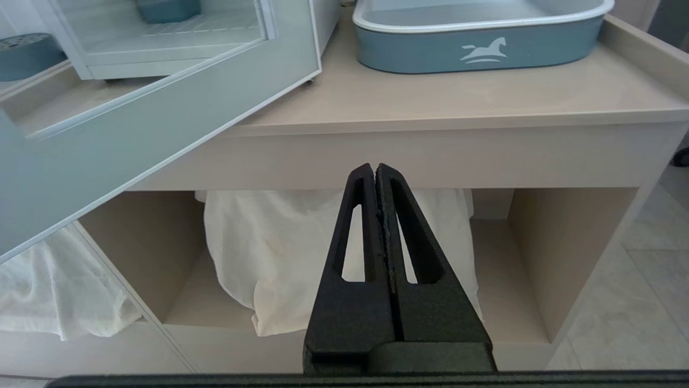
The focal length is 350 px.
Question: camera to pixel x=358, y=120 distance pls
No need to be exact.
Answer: About 38 centimetres.

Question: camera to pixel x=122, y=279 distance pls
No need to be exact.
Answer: About 67 centimetres.

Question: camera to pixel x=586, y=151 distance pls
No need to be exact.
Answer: About 39 centimetres.

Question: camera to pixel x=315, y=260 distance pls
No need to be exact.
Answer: About 68 centimetres.

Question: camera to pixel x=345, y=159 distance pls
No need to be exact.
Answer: About 42 centimetres.

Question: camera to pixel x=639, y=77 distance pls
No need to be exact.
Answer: About 40 centimetres.

